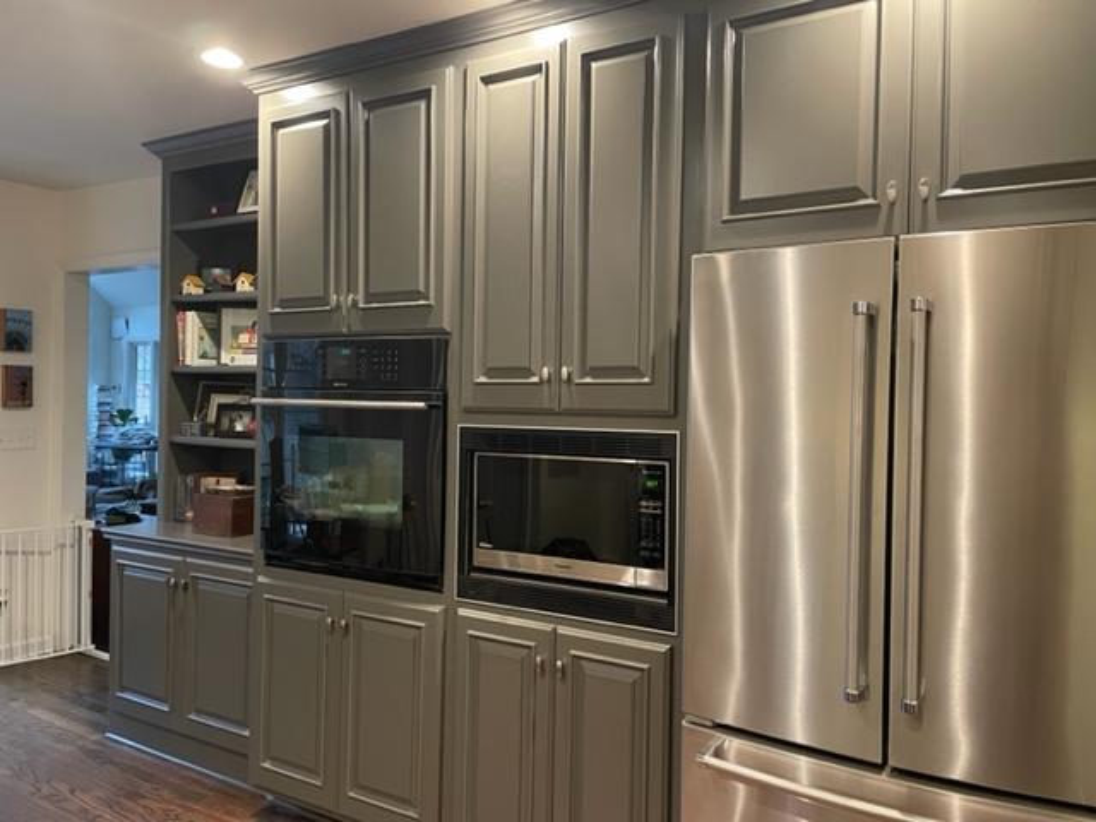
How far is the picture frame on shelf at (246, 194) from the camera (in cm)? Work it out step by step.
Opposite edges: (250, 170), (250, 213)
Actual size ~ 18.7 cm
Apparent size = 213 - 170 = 43 px
Focal length ~ 830 px
Distance from the camera = focal length * actual size / apparent size = 830 * 18.7 / 43 = 361.0 cm
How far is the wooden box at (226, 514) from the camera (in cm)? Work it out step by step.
Opposite edges: (192, 513), (254, 513)
Actual size ~ 25.7 cm
Apparent size = 254 - 192 = 62 px
Distance from the camera = focal length * actual size / apparent size = 830 * 25.7 / 62 = 344.0 cm
